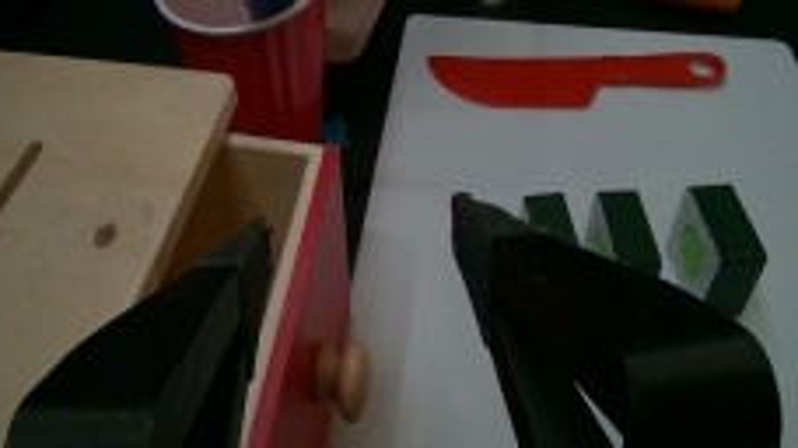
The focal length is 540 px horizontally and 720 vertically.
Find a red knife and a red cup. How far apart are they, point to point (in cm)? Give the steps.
Red knife: pixel (540, 82), depth ≈ 36.3 cm
Red cup: pixel (278, 68), depth ≈ 27.7 cm
Offset in the image plane ≈ 16.5 cm
Depth offset = 36.3 - 27.7 = 8.6 cm
Straight-line distance = √(offset in the image plane² + depth offset²) = √(16.5² + 8.6²) = 18.6 cm
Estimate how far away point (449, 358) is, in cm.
25.9
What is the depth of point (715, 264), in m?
0.238
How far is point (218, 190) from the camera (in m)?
0.241
